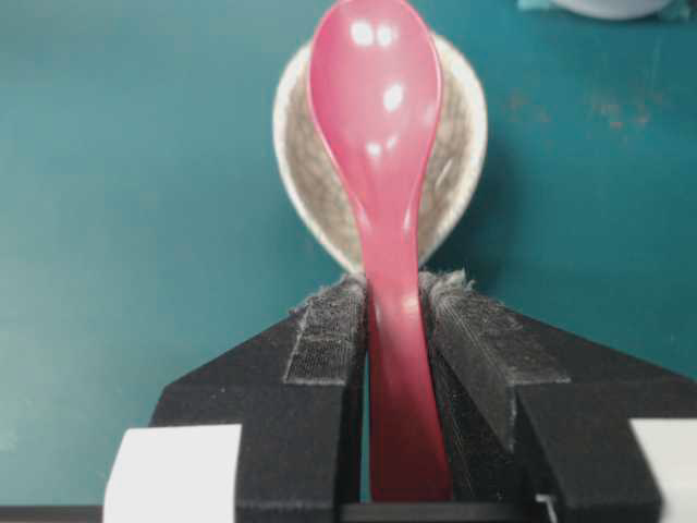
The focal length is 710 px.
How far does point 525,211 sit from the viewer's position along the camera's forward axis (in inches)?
8.76

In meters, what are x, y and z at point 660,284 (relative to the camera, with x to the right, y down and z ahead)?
(0.094, 0.004, 0.211)

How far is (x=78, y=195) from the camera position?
0.22 meters

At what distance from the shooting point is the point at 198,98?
0.24 m

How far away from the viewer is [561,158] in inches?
9.17

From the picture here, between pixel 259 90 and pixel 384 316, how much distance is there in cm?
12.2

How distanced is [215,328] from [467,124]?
93 mm

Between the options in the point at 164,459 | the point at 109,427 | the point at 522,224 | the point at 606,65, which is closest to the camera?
the point at 164,459

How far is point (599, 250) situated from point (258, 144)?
4.46 inches

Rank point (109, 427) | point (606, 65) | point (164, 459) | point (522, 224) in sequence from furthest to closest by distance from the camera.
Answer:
point (606, 65), point (522, 224), point (109, 427), point (164, 459)

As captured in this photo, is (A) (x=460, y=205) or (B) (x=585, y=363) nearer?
(B) (x=585, y=363)

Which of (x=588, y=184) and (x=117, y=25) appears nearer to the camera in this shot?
(x=588, y=184)

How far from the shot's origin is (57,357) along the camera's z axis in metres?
0.20

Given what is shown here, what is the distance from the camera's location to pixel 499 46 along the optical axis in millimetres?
257

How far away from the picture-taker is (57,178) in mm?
225

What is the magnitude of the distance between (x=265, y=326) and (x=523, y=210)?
8.9cm

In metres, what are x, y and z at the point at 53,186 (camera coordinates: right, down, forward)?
(-0.091, -0.027, 0.223)

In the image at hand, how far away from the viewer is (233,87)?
24.5cm

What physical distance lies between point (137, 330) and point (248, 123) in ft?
0.26

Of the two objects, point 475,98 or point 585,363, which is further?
point 475,98

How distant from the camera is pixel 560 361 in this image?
0.317 ft

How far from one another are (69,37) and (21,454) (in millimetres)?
151

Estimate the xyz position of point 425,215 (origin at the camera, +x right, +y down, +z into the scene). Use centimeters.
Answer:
(2.3, -1.6, 19.8)
